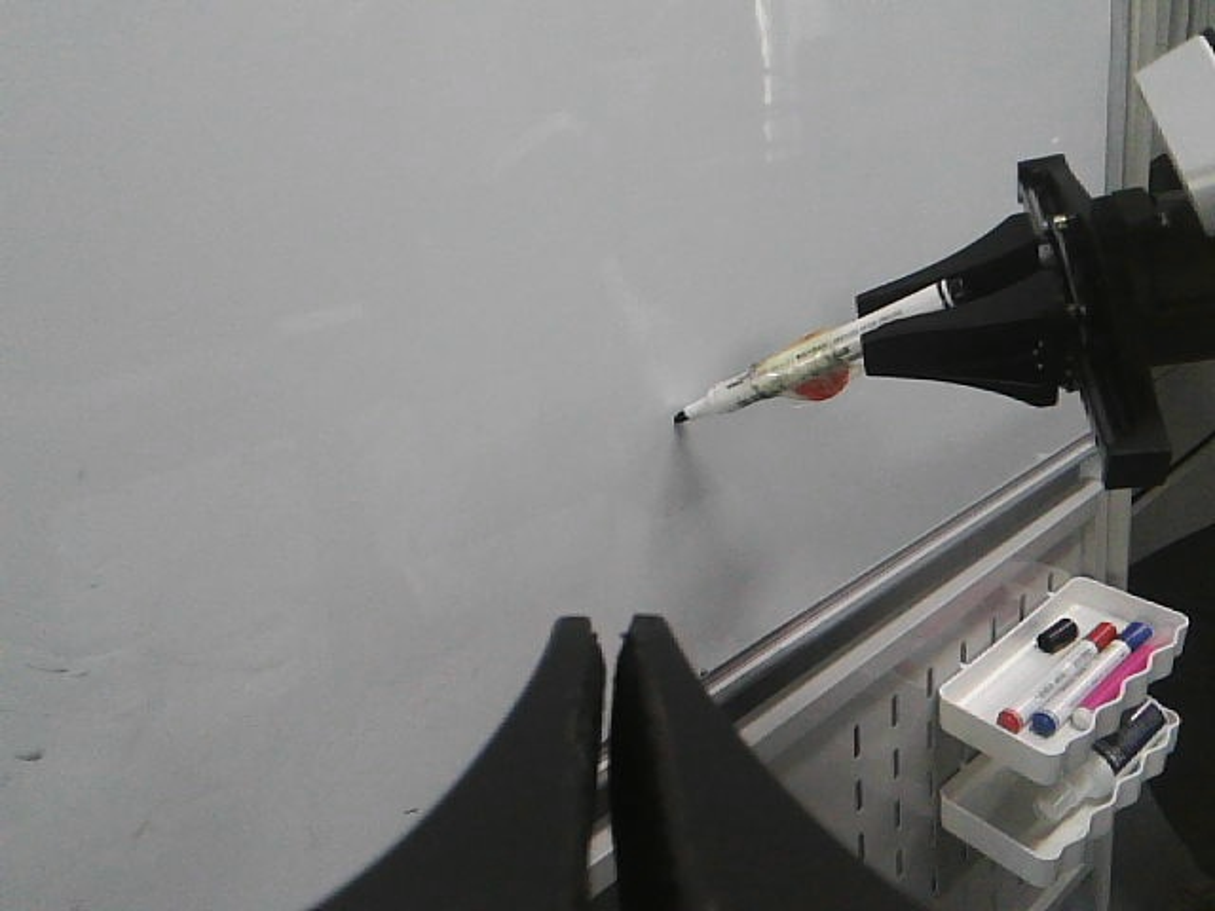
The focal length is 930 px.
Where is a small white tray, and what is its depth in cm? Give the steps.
Pixel: (1014, 665)
Edges: (1018, 626), (1116, 724)
Size in pixels = √((1116 - 1018)² + (724 - 626)²) = 139 px
True size ≈ 9.5 cm
Distance = focal length × true size / size in pixels = 930 × 9.5 / 139 = 63.6 cm
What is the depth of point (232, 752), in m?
0.32
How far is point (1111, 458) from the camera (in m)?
0.32
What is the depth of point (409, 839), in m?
0.07
